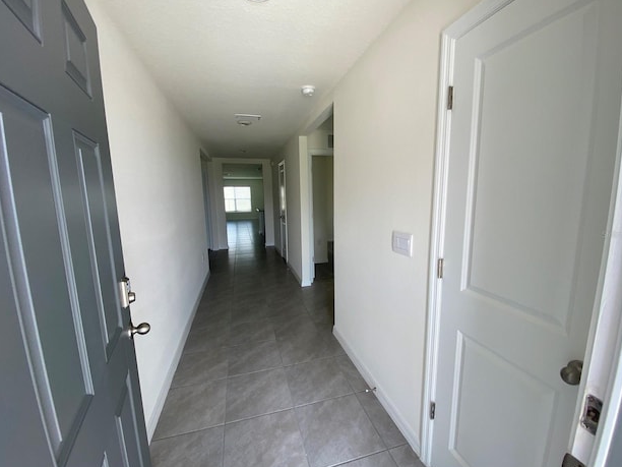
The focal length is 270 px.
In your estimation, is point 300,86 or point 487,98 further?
point 300,86

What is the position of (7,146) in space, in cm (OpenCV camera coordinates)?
(-48, -14, 44)

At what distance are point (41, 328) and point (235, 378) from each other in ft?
6.33

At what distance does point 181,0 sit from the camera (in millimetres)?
1279

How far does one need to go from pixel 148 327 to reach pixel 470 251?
127cm

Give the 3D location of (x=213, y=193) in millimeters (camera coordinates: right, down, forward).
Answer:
(-2299, -946, 6528)

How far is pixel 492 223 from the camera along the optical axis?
0.99 m

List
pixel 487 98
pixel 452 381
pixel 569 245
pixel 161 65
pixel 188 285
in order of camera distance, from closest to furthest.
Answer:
pixel 569 245, pixel 487 98, pixel 452 381, pixel 161 65, pixel 188 285

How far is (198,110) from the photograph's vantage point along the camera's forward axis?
294 cm

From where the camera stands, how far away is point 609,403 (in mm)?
449

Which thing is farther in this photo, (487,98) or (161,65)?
(161,65)

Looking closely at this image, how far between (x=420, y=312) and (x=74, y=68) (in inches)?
63.5

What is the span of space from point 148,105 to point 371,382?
2592 millimetres

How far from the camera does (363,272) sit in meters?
2.06

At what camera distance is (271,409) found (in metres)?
1.84

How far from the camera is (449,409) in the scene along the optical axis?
125 centimetres

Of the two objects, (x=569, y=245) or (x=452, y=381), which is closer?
(x=569, y=245)

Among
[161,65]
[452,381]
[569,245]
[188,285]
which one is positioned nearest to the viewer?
[569,245]

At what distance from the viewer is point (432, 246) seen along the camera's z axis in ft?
4.20

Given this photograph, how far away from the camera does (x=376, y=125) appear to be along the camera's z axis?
5.60ft

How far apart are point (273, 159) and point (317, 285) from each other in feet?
11.9

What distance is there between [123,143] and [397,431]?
2.30 m

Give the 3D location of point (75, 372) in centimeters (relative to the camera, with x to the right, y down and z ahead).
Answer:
(-52, 31, 61)
